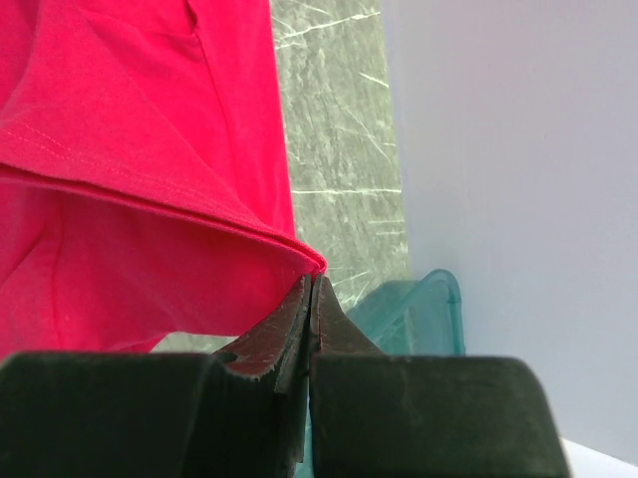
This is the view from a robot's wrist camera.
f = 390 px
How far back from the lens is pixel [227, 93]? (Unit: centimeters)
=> 34.5
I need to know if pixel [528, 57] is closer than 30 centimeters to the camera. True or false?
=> false
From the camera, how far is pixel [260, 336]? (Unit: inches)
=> 3.5
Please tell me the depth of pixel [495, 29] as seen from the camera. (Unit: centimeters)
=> 43.6
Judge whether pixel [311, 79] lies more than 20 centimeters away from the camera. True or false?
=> true
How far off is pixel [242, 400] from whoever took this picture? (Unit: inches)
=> 1.8
